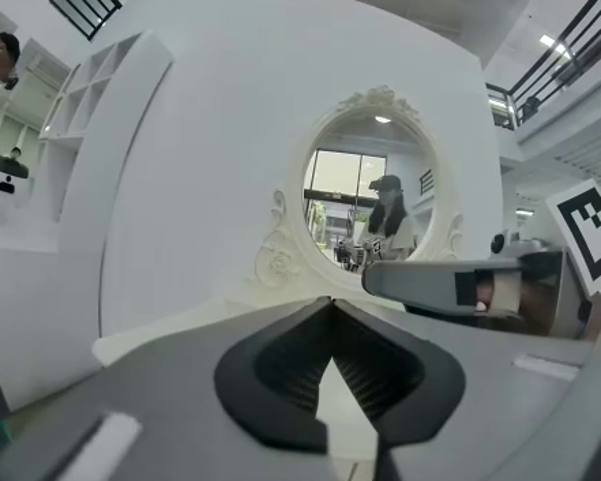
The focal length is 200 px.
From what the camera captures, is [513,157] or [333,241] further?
[513,157]

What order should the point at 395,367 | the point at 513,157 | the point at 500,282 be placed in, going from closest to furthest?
1. the point at 395,367
2. the point at 500,282
3. the point at 513,157

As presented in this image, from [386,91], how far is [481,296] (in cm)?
76.7

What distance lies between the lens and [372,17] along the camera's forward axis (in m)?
0.632

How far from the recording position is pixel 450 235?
0.548 m

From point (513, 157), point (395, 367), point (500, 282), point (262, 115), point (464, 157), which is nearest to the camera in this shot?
point (395, 367)

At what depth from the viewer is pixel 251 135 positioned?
2.397 ft

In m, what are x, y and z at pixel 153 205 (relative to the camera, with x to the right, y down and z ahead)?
(-0.646, -0.130, 0.810)

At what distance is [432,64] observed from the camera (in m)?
0.588

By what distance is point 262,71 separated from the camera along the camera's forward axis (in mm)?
732

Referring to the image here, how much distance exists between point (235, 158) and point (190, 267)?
44.9cm

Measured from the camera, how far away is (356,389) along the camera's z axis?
0.095 m

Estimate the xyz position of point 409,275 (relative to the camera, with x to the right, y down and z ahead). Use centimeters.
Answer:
(6.8, 2.4, 12.0)

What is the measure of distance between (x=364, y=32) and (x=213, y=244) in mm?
1180

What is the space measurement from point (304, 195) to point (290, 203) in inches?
2.43

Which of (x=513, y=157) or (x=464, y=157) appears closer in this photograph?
(x=464, y=157)

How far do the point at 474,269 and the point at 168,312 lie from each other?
972 mm

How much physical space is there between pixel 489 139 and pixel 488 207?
1.007ft

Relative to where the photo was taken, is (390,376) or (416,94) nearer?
(390,376)

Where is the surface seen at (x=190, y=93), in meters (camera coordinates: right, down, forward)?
(-0.574, -0.691, 0.805)

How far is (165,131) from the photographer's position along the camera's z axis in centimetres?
81.9

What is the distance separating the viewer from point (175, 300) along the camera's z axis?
2.535 ft

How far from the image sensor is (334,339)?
10.9 centimetres
